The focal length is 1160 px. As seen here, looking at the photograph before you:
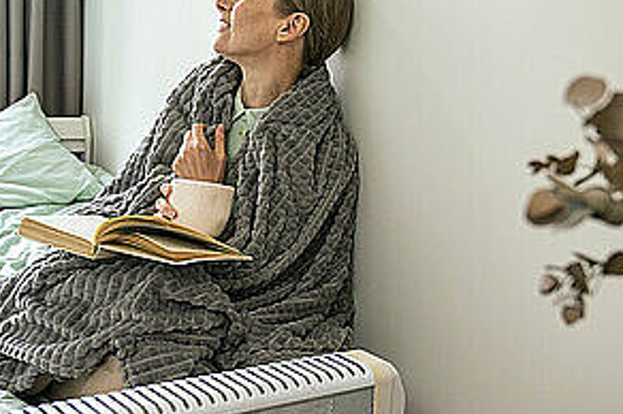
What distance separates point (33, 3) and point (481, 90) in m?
2.26

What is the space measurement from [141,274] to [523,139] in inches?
22.5

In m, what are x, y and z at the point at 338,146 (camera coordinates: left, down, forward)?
(-0.04, -0.10, 1.86)

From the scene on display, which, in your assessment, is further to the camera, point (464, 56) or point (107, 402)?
point (464, 56)

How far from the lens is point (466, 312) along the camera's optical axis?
5.35 feet

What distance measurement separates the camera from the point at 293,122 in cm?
184

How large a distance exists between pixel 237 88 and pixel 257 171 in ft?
0.81

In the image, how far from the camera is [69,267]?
175 cm

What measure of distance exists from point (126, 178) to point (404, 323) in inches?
23.2

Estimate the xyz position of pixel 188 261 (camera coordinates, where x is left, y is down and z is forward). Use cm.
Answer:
(17, 7, 159)

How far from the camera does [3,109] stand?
355 cm

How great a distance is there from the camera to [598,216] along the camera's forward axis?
2.28 feet

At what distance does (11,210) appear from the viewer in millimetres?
2890

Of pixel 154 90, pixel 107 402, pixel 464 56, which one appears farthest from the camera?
pixel 154 90

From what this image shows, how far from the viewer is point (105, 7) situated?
336cm

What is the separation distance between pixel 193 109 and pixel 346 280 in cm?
42

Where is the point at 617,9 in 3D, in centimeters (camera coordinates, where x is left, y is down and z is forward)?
(-34, -22, 132)

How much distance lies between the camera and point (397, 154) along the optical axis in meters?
1.79

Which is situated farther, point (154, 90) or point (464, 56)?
point (154, 90)

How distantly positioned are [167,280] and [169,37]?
48.7 inches

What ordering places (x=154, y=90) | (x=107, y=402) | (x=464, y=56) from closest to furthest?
(x=107, y=402) → (x=464, y=56) → (x=154, y=90)

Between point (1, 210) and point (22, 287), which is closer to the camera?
point (22, 287)

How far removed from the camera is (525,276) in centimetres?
150
